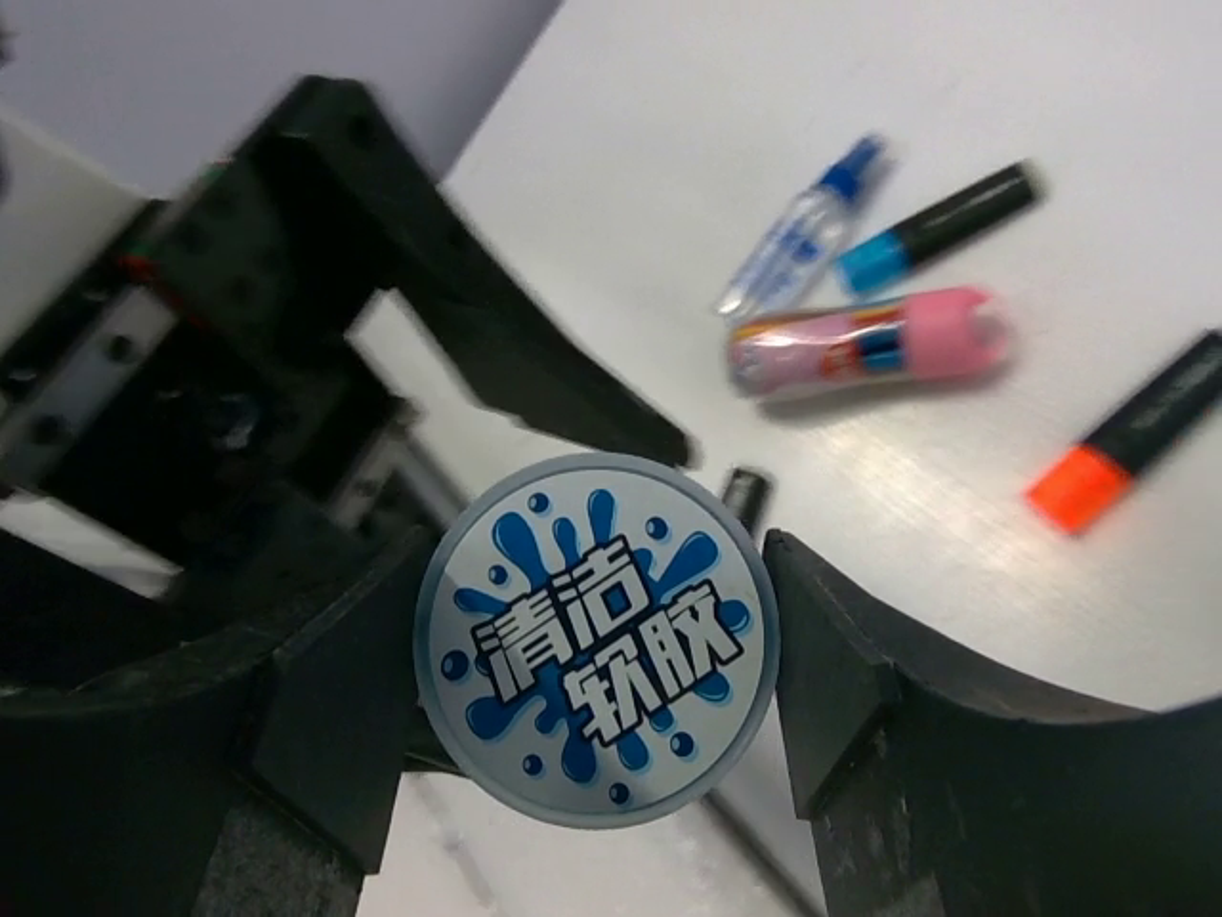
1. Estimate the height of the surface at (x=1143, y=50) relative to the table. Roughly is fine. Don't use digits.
Zero millimetres
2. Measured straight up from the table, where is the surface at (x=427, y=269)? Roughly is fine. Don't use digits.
Two hundred seventy-six millimetres
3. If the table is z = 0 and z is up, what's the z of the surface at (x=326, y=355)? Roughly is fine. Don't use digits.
Two hundred seventy-nine millimetres
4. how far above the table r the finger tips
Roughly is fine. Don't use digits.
Two hundred fifty-eight millimetres
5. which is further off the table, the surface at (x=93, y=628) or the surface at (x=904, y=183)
The surface at (x=93, y=628)
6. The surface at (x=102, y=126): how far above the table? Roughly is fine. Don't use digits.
Two hundred fourteen millimetres
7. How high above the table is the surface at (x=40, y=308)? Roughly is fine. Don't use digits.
Three hundred thirty-four millimetres
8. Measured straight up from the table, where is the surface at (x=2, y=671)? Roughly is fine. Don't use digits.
Three hundred twenty-eight millimetres
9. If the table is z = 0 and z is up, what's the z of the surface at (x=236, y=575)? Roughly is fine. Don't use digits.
Two hundred eighty-two millimetres
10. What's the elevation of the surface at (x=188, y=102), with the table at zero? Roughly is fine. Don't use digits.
One hundred seventy-eight millimetres
